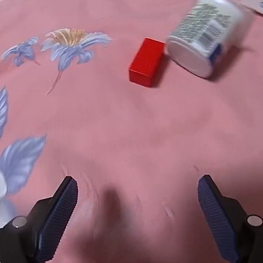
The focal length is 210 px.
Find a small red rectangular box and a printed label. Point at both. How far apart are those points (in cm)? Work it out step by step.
Small red rectangular box: at (146, 63), depth ≈ 17.0 cm
Printed label: at (205, 35), depth ≈ 14.5 cm
Offset in the image plane ≈ 4.8 cm
Depth offset = 17.0 − 14.5 = 2.5 cm
Total distance = √(offset in the image plane² + depth offset²) = √(4.8² + 2.5²) = 5.4 cm
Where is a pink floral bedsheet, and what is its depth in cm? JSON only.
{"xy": [86, 122], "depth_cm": 17.1}
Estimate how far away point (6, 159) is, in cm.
16.7
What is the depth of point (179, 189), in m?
0.139
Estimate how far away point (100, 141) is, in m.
0.163
